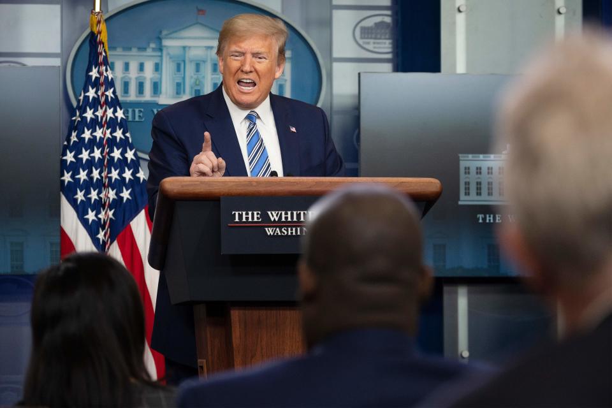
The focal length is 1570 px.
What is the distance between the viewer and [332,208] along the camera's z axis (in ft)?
5.46

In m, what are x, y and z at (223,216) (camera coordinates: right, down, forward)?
(-0.20, 0.03, 3.75)

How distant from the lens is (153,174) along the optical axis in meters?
5.00

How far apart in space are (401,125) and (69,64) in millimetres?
1990

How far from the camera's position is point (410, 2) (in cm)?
974

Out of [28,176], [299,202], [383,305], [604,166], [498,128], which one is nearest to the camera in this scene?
[604,166]

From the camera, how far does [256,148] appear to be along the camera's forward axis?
526cm

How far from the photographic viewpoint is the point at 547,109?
117 centimetres

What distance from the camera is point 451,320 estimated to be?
9.55 m

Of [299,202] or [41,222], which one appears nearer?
[299,202]

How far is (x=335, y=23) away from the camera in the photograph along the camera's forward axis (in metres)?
9.74

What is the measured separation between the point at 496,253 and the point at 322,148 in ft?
12.9

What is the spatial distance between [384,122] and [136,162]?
1.47 meters

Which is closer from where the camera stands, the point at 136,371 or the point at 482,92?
the point at 136,371

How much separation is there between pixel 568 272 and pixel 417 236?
0.50 metres

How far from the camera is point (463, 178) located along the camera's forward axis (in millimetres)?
9080

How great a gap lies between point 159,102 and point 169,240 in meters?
5.45

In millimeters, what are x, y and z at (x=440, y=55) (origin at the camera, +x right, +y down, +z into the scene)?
(825, -907, 9601)

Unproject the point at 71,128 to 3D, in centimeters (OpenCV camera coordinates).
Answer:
(-132, -42, 879)

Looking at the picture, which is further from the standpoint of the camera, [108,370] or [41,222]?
[41,222]

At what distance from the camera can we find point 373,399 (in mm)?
1639

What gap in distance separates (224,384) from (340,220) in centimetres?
24

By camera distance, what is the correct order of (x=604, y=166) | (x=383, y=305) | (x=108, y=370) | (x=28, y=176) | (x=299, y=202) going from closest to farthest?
(x=604, y=166), (x=383, y=305), (x=108, y=370), (x=299, y=202), (x=28, y=176)
